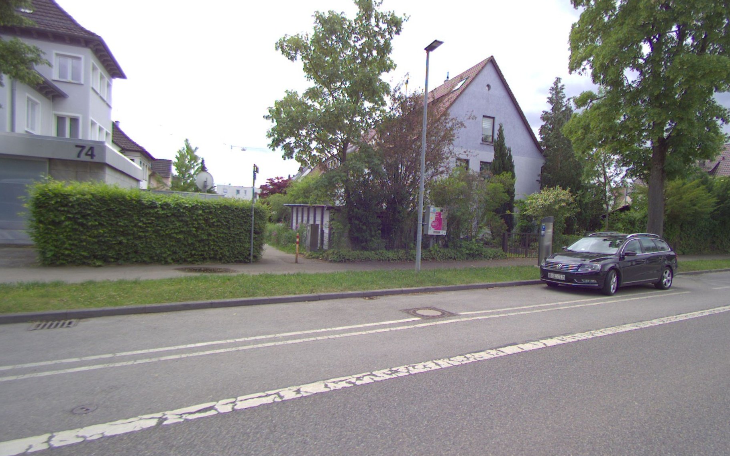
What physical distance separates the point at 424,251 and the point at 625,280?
6.80 metres

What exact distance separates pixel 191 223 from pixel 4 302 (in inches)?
210

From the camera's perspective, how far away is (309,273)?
31.4 ft

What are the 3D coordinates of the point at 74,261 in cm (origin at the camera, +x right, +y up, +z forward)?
(-721, -79, 998)

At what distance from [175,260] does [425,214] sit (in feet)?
28.3

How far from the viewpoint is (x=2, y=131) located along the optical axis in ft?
41.2

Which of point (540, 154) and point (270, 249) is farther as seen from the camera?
point (540, 154)

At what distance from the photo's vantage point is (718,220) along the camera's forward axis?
88.7 ft

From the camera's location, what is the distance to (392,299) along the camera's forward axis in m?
7.79

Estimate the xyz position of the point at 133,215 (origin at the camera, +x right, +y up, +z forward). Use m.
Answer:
(-6.00, 0.31, 10.41)

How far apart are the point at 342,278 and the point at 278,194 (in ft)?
114

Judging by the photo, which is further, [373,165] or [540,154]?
[540,154]

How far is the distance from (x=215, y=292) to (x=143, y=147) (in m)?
29.5

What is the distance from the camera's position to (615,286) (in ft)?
34.7

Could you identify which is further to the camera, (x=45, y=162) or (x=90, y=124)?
(x=90, y=124)

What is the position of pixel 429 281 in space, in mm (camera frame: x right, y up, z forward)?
(1578, -1254, 9603)

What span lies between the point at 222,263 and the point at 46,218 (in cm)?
409

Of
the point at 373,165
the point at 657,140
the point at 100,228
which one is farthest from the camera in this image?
the point at 657,140

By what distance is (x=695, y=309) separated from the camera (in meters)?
7.63

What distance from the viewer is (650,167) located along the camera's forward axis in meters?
16.9

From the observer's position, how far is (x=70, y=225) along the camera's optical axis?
32.2 feet

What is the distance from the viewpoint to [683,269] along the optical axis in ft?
52.5

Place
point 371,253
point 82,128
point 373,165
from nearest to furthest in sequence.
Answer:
point 373,165 → point 371,253 → point 82,128
